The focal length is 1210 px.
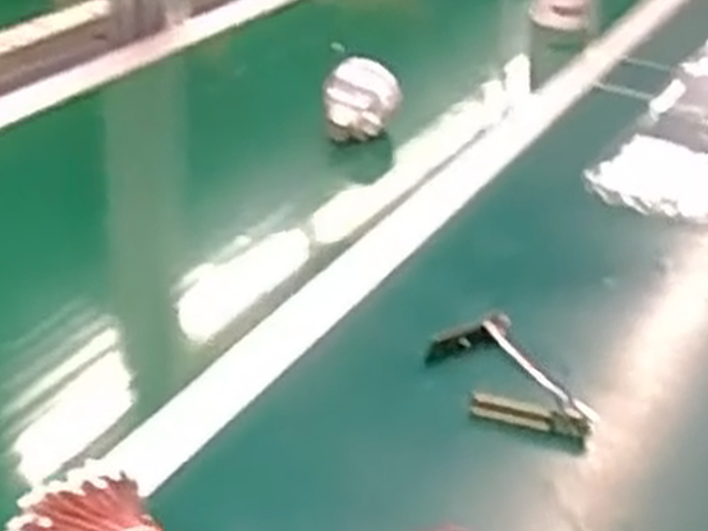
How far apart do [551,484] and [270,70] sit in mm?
1261

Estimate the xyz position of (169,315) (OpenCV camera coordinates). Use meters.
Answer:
(-0.264, 0.072, 1.756)

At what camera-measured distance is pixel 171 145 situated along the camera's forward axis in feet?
5.38

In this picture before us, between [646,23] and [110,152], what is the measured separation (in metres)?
0.73

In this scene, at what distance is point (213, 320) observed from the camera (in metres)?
1.97

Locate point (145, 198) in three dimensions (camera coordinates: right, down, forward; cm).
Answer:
(-28.4, -9.1, 167.1)

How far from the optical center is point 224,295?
78.13 inches

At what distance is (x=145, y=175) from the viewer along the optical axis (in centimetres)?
165.6

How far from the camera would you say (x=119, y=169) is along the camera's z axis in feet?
5.43

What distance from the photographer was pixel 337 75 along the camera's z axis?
4.099 feet

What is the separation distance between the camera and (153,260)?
1711 millimetres

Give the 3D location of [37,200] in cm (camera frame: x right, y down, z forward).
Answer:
(-43.0, -8.9, 167.5)

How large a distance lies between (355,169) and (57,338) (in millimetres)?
665

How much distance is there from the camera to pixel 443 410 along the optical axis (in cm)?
88.4

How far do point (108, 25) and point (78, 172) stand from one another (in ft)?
0.75

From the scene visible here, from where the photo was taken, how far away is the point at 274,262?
199.9cm

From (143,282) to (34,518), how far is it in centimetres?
111.7

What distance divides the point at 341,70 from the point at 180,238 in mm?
547
